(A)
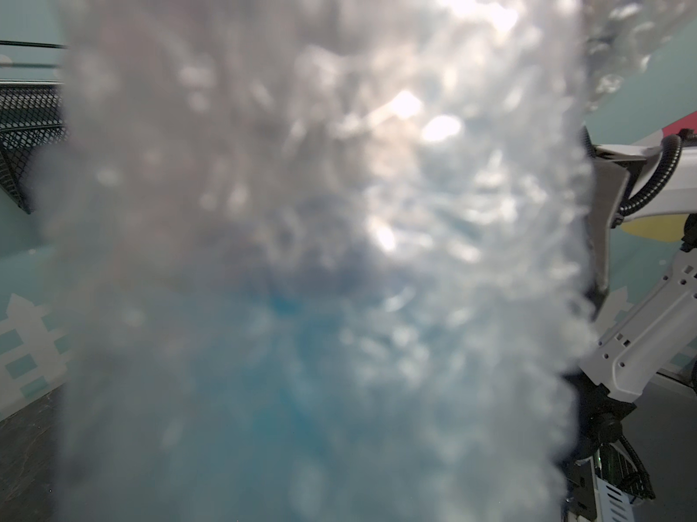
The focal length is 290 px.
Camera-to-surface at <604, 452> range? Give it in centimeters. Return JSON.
{"value_cm": 49.3}
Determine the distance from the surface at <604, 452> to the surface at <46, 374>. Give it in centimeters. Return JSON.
{"value_cm": 95.3}
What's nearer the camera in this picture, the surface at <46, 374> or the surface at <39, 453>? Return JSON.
{"value": "surface at <39, 453>"}
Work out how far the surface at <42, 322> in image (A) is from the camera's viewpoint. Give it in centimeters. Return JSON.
{"value_cm": 47.4}
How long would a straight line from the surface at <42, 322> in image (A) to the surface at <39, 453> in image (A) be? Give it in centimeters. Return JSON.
{"value_cm": 18.8}
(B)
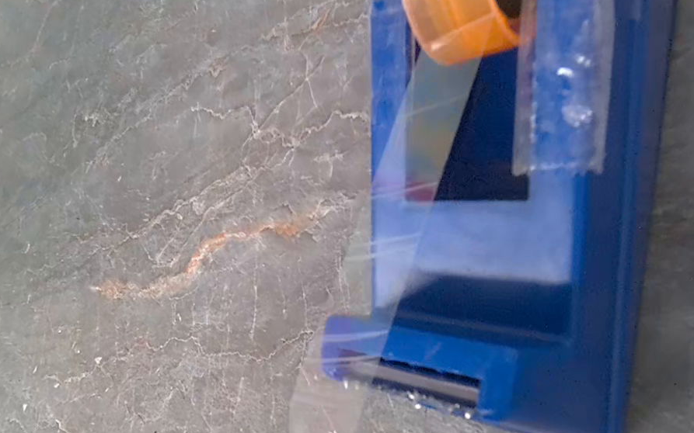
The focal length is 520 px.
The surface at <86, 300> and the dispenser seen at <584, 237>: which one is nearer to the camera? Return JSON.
{"value": "dispenser seen at <584, 237>"}
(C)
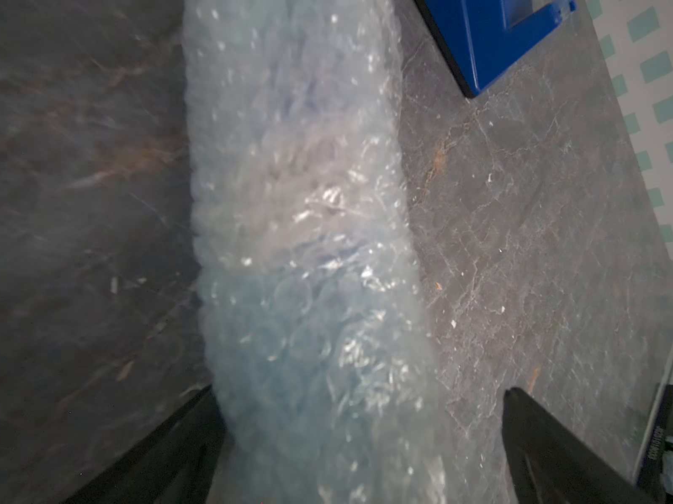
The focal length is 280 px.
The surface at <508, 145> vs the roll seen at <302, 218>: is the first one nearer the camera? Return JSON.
{"value": false}
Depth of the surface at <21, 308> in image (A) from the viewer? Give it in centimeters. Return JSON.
{"value_cm": 44.6}
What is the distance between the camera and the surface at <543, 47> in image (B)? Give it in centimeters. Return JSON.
{"value_cm": 11.1}
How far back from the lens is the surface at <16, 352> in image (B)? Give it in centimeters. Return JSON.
{"value_cm": 34.7}
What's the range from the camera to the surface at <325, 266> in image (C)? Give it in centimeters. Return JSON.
{"value_cm": 7.1}
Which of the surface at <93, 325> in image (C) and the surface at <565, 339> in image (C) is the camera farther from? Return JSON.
{"value": "surface at <565, 339> in image (C)"}
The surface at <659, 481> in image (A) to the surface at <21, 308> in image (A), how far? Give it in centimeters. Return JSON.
{"value_cm": 102.5}
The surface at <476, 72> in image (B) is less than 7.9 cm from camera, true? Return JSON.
{"value": false}
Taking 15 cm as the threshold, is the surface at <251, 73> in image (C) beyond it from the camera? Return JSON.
{"value": false}
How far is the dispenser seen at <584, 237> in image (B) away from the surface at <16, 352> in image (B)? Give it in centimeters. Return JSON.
{"value_cm": 38.2}
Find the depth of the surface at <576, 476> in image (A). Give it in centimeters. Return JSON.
{"value_cm": 45.3}
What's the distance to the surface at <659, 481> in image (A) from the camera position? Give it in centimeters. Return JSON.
{"value_cm": 46.9}
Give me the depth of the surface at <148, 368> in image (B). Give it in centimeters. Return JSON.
{"value_cm": 25.6}
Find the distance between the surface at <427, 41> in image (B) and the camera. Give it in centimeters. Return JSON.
{"value_cm": 12.5}
